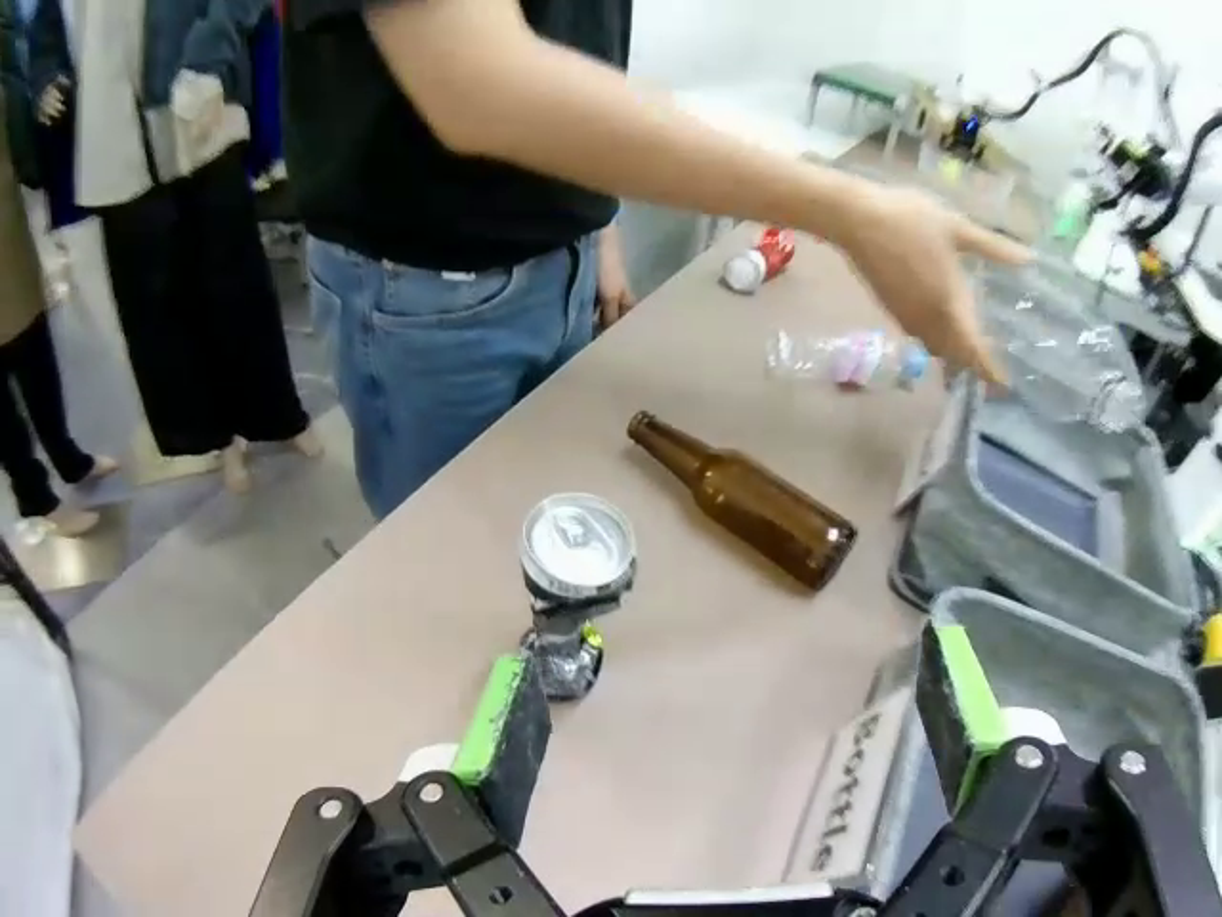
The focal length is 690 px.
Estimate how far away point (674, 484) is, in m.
0.543
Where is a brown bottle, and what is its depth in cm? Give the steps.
Pixel: (739, 495)
Endpoints: (717, 520), (756, 462)
Span in pixels = √((756 − 717)² + (520 − 462)²) = 70 px
Physical span ≈ 5.0 cm
Distance from the camera = focal length × physical span ÷ span in pixels = 690 × 5.0 ÷ 70 = 49.3 cm
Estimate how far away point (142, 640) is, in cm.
124.9
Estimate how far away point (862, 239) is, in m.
0.422
